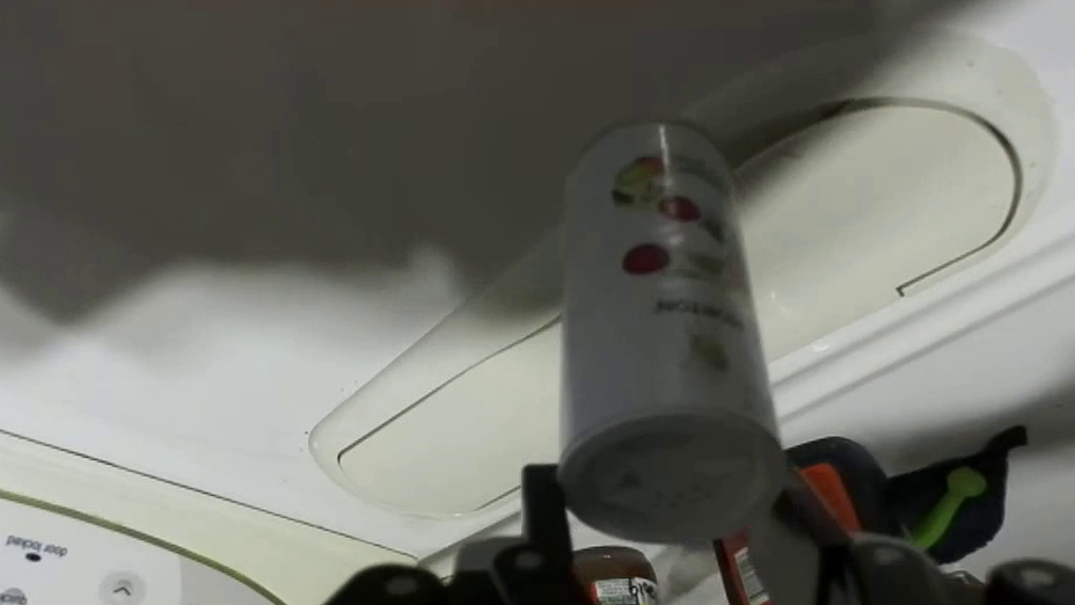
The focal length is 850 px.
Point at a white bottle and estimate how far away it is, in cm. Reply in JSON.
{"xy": [660, 292], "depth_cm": 15.9}
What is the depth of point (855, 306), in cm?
34.4
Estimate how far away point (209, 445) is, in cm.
39.0
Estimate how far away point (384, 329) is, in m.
0.332
